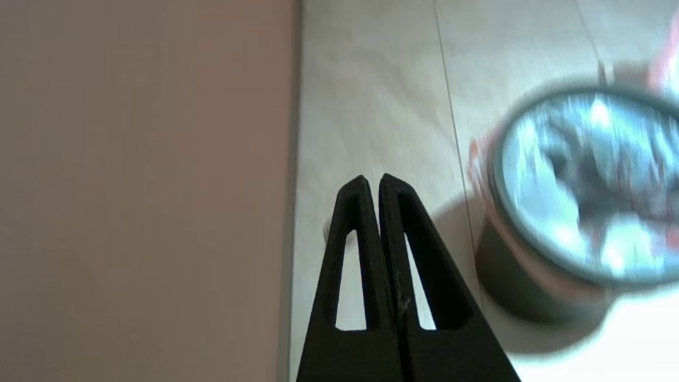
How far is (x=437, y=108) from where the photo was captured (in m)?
0.919

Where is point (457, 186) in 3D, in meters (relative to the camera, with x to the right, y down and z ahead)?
(0.208, -0.007, 0.821)

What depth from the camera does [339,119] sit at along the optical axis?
924 mm

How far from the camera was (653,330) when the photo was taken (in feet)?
2.152

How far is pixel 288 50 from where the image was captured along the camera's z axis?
90.5cm

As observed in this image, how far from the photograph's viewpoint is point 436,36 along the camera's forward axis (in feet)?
3.376

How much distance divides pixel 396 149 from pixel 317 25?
396 mm

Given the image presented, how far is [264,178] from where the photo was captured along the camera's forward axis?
2.234 feet

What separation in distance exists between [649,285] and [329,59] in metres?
0.762

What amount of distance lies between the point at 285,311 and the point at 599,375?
1.499ft

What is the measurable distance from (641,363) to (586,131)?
1.151 ft

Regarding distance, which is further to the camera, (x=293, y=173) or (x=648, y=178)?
(x=293, y=173)

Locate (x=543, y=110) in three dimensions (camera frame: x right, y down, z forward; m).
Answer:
(0.238, -0.094, 0.546)

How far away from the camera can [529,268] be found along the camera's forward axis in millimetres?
463

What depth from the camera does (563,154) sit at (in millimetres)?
571

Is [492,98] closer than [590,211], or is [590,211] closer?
[590,211]

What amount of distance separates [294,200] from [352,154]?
0.145m

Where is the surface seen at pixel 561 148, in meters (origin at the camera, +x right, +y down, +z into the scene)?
(0.272, -0.051, 0.569)

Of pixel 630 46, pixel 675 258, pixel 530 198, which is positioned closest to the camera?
pixel 675 258

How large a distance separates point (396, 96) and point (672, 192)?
535 mm

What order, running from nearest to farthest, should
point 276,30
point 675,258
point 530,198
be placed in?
point 675,258, point 530,198, point 276,30

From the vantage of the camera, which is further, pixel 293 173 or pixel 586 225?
pixel 293 173

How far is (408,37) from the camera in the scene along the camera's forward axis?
3.390 ft
